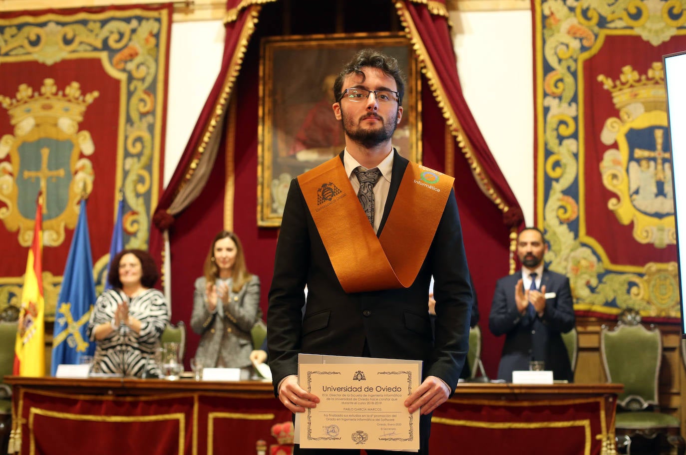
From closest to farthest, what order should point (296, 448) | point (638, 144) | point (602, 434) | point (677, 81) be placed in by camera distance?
point (296, 448), point (677, 81), point (602, 434), point (638, 144)

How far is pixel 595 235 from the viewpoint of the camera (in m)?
5.55

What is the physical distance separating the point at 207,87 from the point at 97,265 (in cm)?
176

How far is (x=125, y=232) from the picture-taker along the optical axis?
19.7 ft

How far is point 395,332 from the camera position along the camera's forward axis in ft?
6.11

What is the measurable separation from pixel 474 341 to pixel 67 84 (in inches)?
161

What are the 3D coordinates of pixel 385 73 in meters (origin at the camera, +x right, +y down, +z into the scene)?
(0.12, -0.42, 1.97)

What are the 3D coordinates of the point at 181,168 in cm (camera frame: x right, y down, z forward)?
(-130, -47, 588)

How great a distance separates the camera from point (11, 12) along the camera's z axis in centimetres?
642

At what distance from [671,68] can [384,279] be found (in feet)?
4.53

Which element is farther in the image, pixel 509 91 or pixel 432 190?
pixel 509 91

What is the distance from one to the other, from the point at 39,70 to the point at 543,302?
186 inches

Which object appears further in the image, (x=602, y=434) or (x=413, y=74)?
(x=413, y=74)

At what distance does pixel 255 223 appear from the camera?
238 inches

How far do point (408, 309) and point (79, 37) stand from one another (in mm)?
5440

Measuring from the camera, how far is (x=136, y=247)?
19.5 ft

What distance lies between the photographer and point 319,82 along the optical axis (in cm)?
603

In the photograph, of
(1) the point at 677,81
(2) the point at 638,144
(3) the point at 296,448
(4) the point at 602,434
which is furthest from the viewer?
(2) the point at 638,144

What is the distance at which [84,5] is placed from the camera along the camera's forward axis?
6422mm

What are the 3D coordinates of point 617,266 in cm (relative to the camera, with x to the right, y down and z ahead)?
(208, 29, 550)

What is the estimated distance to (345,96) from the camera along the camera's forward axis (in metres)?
1.97

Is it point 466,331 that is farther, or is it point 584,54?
point 584,54

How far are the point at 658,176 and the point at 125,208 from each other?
4.26 meters
